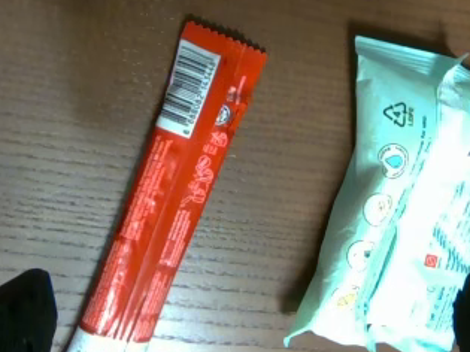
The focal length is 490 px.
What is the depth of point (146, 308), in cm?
19.0
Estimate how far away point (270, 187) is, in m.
0.200
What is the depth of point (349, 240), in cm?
18.5
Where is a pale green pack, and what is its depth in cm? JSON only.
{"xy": [442, 112], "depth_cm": 18.3}
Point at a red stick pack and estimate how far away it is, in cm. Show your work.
Pixel: (220, 61)
Edges: (126, 209), (192, 234)
Apparent span = √((192 − 126)² + (234 − 209)²) = 71 px
Actual span ≈ 2.7 cm
Depth = focal length × actual span ÷ apparent span = 490 × 2.7 ÷ 71 = 18.6 cm
